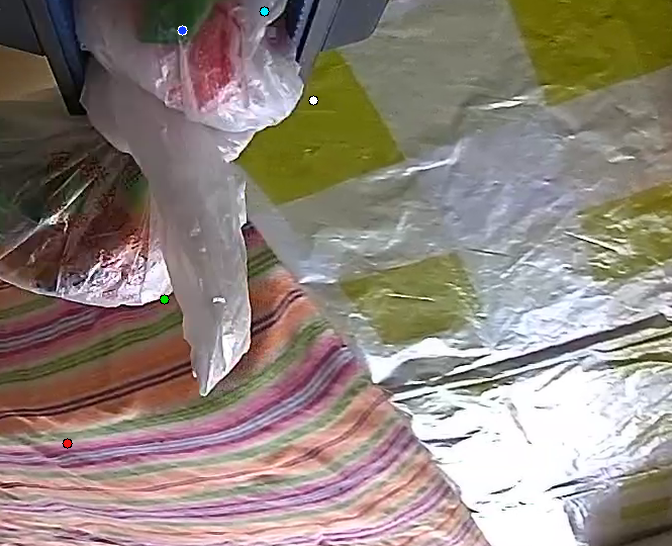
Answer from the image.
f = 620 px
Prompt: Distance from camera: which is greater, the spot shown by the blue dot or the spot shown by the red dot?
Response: spot shown by the red dot

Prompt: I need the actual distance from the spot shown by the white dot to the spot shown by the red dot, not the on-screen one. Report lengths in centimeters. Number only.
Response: 37.2

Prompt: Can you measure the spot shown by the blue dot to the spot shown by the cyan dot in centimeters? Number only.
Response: 1.3

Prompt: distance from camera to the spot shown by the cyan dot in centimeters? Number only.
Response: 8.3

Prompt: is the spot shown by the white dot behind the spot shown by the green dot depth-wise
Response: No.

